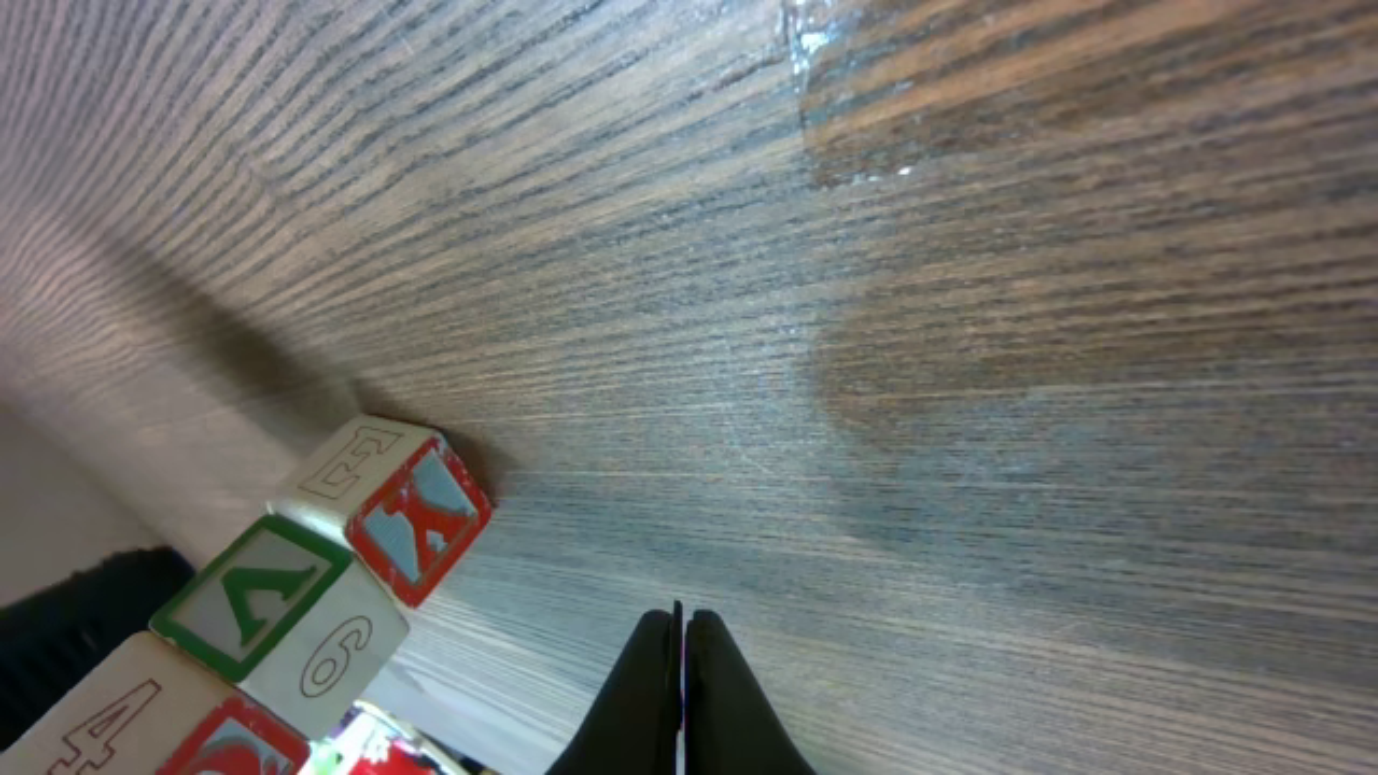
1. Hey, how wide's the wooden letter cube at pixel (285, 616) (meters)? Leave out the unit.
0.040
2. Tell me the distance from the camera to the wooden letter cube at pixel (285, 616). Answer in meters. Leave out the unit.
0.131
